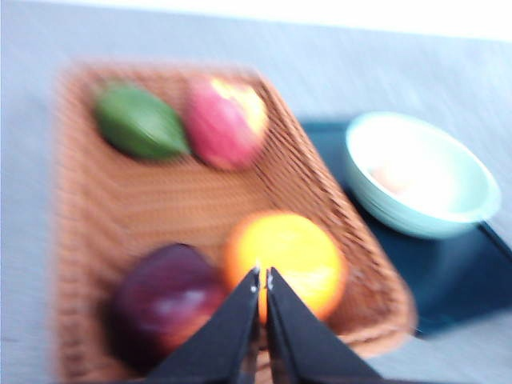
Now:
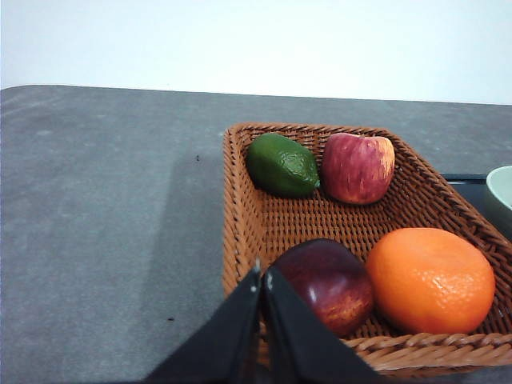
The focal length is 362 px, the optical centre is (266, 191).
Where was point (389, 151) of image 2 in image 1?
[259, 115]
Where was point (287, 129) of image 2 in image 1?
[148, 79]
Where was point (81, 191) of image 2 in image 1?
out of view
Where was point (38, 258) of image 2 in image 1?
out of view
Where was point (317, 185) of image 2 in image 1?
[184, 152]
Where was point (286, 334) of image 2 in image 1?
on the gripper
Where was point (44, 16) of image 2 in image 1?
out of view
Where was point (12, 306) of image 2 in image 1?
out of view
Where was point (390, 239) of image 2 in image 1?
[248, 233]
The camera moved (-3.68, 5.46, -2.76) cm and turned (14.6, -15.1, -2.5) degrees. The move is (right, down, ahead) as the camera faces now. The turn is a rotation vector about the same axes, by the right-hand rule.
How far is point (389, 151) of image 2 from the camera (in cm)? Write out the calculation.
Same point in image 1: (259, 115)
Lens distortion: small
Without the rotation = (259, 115) rotated by (-14.6, 15.1, 2.5) degrees = (357, 210)
Shift in y = 210 − 151 = 59 px
Pixels from centre = 210 − 191 = 19 px
Depth = (focal length × move down − pixels from centre × move ahead) / shift = (362 × 5.46 − 19 × (-2.76)) / 59 = (1976.52 − (-52.44)) / 59 = 2028.96 / 59 = 34.4 cm
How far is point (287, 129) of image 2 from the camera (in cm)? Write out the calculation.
Same point in image 1: (148, 79)
Lens distortion: small
Without the rotation = (148, 79) rotated by (-14.6, 15.1, 2.5) degrees = (253, 175)
Shift in y = 175 − 129 = 46 px
Pixels from centre = 175 − 191 = -16 px
Depth = (focal length × move down − pixels from centre × move ahead) / shift = (362 × 5.46 − (-16) × (-2.76)) / 46 = (1976.52 − 44.16) / 46 = 1932.36 / 46 = 42.0 cm
